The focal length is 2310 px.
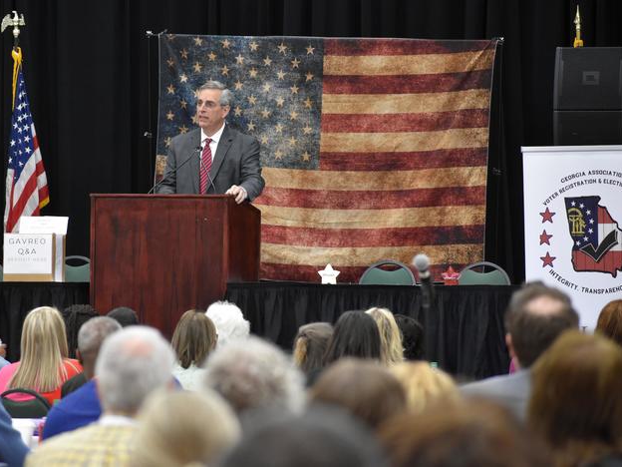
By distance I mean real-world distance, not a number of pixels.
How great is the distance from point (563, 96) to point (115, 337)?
13.1m

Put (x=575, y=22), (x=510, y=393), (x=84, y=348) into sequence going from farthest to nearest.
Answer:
1. (x=575, y=22)
2. (x=84, y=348)
3. (x=510, y=393)

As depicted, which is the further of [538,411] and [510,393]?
[510,393]

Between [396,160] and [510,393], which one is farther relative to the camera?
[396,160]

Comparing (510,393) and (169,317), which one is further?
(169,317)

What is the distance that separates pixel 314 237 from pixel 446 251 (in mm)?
1235

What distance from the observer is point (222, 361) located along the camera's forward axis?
13.4ft

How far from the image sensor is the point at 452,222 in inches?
770

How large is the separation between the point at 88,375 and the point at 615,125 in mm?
9959

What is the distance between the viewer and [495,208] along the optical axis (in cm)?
2039

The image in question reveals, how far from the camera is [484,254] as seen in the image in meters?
20.4

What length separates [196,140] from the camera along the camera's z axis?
15311mm

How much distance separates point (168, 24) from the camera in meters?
21.0

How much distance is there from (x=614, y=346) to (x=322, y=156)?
15649 millimetres

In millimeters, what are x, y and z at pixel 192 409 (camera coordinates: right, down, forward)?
(-172, 256, 3361)

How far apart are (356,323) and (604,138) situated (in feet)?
31.9

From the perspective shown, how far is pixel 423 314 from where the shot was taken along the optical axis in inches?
541

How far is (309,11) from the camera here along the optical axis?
2103 cm

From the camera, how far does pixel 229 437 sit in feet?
10.8

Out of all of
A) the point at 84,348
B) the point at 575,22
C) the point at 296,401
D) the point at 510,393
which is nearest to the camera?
the point at 296,401

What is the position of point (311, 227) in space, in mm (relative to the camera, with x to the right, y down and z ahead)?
(4, -56, 20031)

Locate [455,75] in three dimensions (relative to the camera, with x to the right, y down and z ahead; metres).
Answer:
(1.23, -1.34, 19.64)

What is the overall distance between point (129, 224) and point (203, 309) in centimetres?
64
